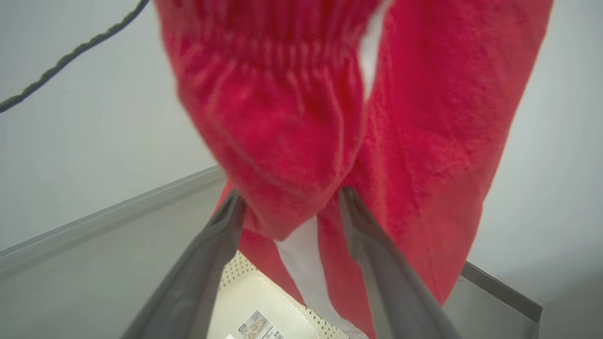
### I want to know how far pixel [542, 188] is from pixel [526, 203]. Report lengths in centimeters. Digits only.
4

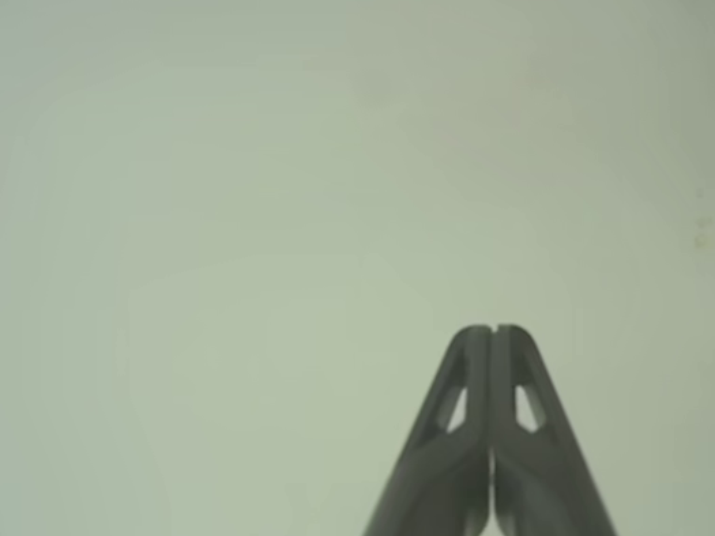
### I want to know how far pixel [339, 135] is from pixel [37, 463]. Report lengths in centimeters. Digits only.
43

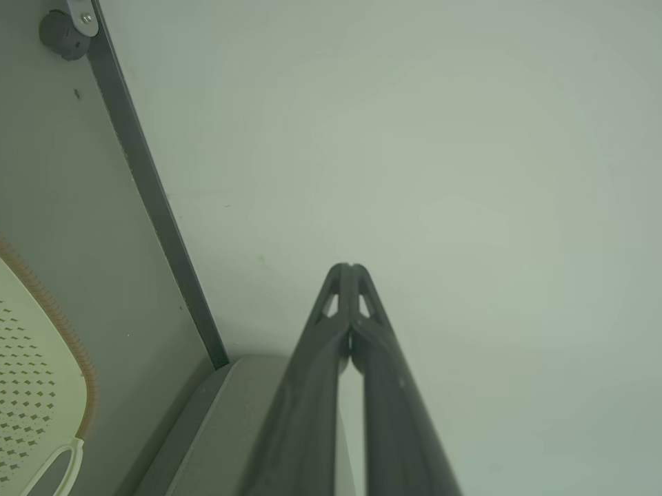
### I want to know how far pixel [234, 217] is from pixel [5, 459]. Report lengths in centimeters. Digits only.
45

